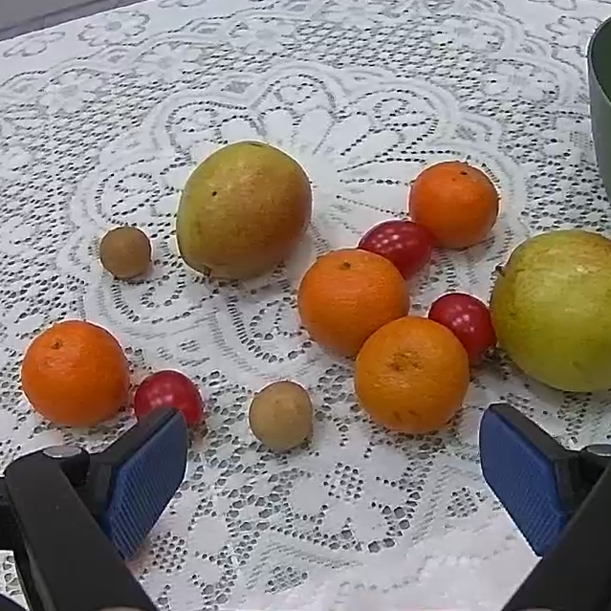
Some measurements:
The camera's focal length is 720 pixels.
**Suppose the reddish mango seen at column 243, row 209 gets towed away from the green-yellow mango seen at column 573, row 310. Which side of the reddish mango seen at column 243, row 209 is at the back, left or right? Answer in JSON.**
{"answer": "right"}

**Suppose the green-yellow mango seen at column 573, row 310 and the reddish mango seen at column 243, row 209 trade spots. Would the green-yellow mango seen at column 573, row 310 then be the one farther right in the image? Answer in JSON.**
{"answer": "no"}

